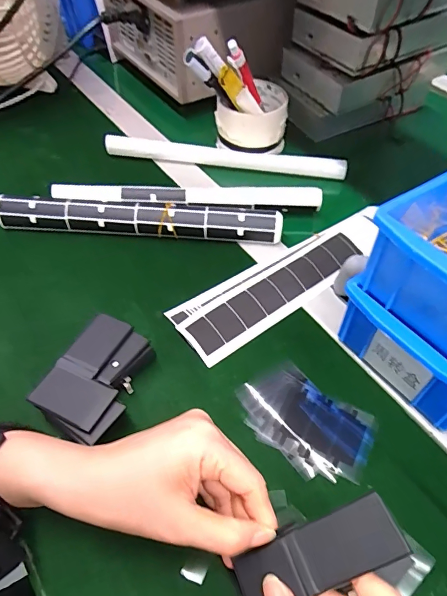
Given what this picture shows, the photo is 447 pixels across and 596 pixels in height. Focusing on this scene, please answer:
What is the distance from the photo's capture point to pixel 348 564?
17.4 cm

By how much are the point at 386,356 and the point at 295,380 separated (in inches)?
2.96

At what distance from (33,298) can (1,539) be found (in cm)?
24.7

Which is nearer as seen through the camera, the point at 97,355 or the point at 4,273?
the point at 97,355

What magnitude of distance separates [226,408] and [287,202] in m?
0.26

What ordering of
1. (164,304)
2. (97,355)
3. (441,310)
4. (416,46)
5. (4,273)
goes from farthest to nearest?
(416,46) → (4,273) → (164,304) → (97,355) → (441,310)

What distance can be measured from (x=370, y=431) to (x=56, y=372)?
25.1 centimetres

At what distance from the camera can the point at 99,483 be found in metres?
0.19

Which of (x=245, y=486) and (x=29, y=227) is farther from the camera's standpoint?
(x=29, y=227)

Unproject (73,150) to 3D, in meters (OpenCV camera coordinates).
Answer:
(-0.195, -0.171, 0.586)

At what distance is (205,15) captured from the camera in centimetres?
57.4

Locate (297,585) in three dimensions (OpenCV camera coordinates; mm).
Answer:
(40, 156, 181)

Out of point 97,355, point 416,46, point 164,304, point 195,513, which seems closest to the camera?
point 195,513

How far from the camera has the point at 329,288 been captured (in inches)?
16.01

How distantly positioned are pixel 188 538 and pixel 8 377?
228mm

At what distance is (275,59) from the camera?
68.6cm

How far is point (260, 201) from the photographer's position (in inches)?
18.85

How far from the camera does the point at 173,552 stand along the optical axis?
226 mm

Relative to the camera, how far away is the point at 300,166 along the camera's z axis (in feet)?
1.80

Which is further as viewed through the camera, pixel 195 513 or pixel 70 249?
pixel 70 249

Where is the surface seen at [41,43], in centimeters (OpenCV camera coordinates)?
(-23.2, -30.1, 61.4)

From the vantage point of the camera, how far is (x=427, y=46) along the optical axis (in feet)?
1.96

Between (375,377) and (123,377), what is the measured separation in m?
0.21
